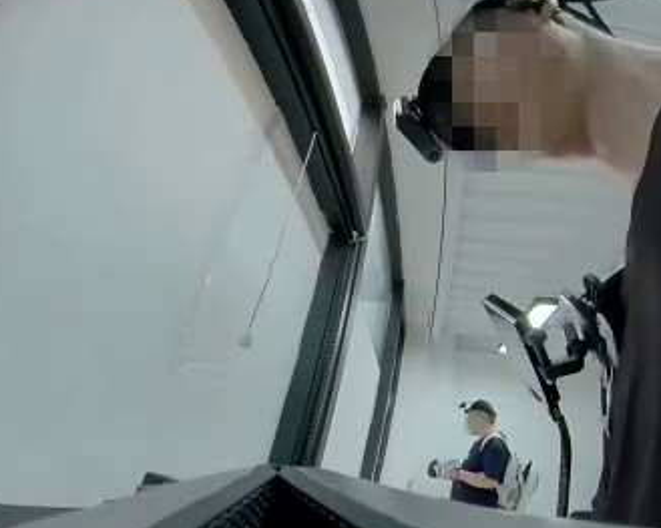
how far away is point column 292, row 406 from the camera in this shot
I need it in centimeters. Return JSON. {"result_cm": 67.4}
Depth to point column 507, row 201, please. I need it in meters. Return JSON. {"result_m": 2.406}
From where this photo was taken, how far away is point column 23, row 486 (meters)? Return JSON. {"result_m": 0.131}
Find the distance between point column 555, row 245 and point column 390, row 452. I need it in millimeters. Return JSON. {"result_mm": 2901}
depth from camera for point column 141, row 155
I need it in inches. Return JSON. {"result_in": 12.1}
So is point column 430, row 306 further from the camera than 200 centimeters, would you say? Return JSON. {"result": true}
